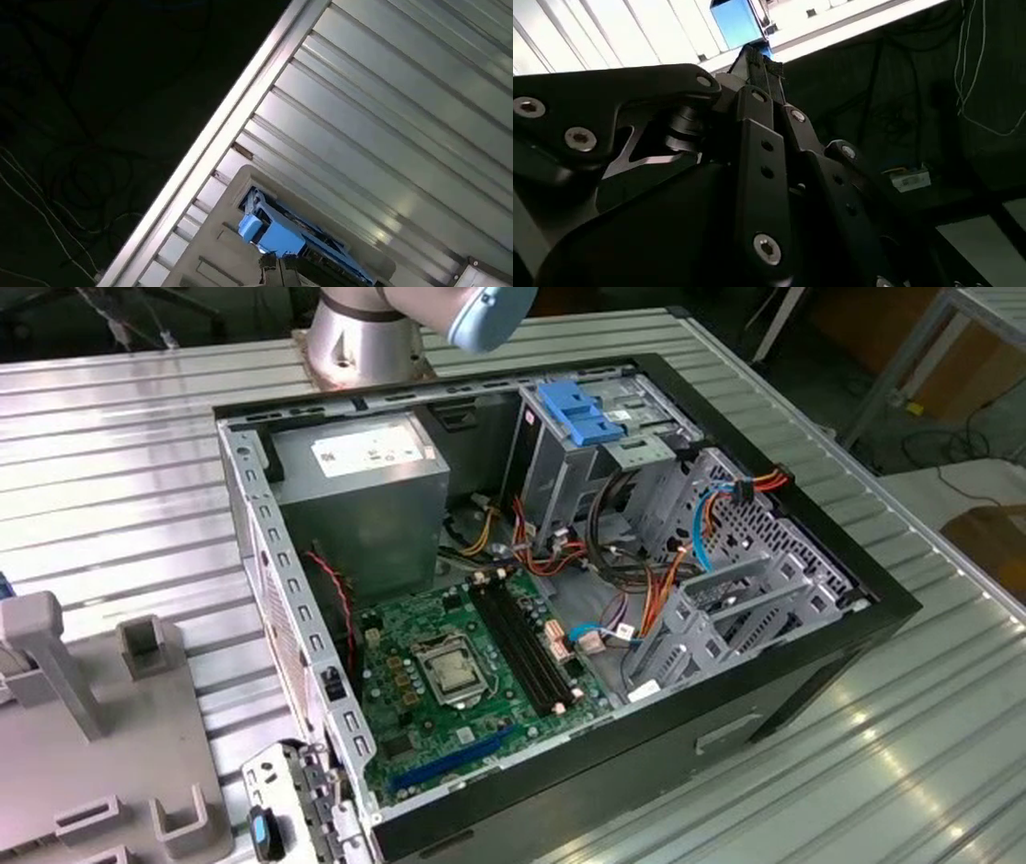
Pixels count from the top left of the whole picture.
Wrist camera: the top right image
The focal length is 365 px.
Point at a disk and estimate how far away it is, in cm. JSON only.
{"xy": [735, 20], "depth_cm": 19.8}
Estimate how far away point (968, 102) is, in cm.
132.5
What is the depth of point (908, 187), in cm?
153.7
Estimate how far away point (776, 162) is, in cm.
9.0
